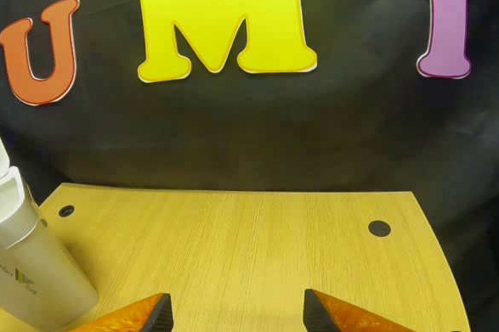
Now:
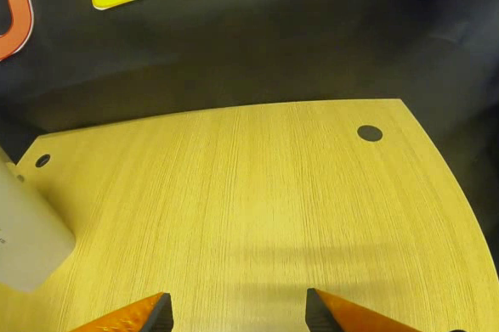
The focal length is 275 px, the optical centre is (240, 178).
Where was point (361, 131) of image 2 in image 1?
[372, 226]
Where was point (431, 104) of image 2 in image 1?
[439, 192]
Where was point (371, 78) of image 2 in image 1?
[387, 171]
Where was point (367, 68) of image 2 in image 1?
[385, 162]
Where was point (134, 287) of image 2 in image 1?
out of view
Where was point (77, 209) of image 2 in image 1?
[102, 268]
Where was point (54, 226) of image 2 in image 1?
[79, 280]
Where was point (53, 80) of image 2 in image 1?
[89, 137]
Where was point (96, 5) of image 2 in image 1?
[141, 76]
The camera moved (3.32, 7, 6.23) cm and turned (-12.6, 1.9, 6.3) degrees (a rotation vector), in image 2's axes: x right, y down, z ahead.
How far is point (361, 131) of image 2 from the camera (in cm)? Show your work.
In image 1: (372, 226)
Lens distortion: too large to triangulate
Depth ≈ 55.5 cm
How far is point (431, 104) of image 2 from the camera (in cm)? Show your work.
In image 1: (439, 192)
Lens distortion: too large to triangulate
Depth ≈ 59.2 cm
